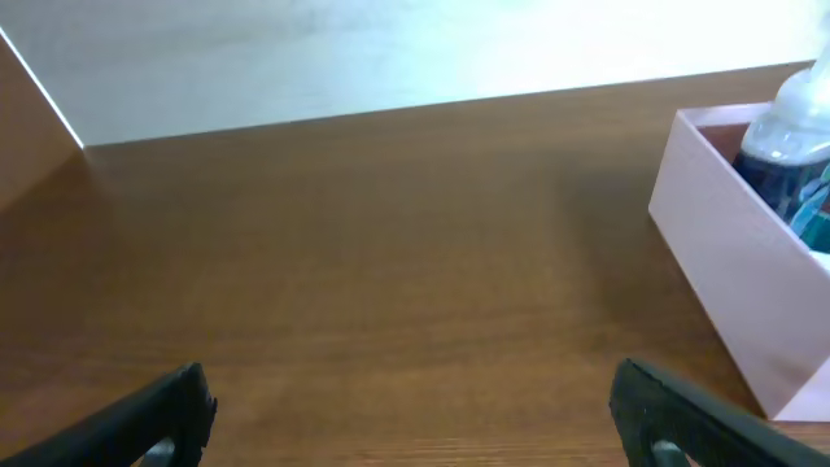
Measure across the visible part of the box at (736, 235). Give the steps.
Actual span ≈ 21.1 cm
Edge pixels: (691, 109), (803, 420)
Apparent span = √((803 - 691)² + (420 - 109)²) = 331 px
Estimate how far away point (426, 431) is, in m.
0.245
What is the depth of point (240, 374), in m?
0.291
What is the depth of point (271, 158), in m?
0.542
